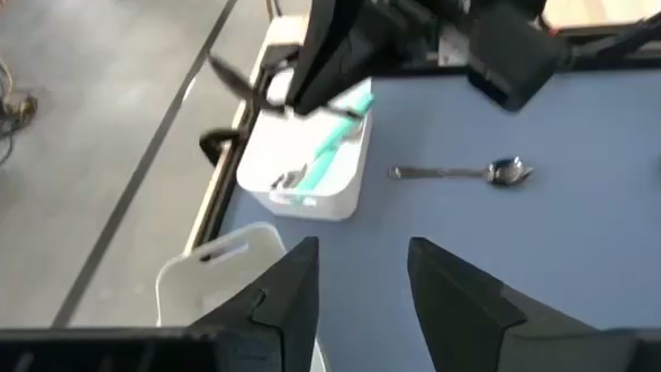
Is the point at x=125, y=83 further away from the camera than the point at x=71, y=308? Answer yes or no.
yes
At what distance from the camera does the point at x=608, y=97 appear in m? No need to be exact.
0.5 m
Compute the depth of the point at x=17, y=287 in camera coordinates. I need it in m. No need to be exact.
1.6 m
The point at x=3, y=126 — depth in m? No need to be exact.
2.2 m
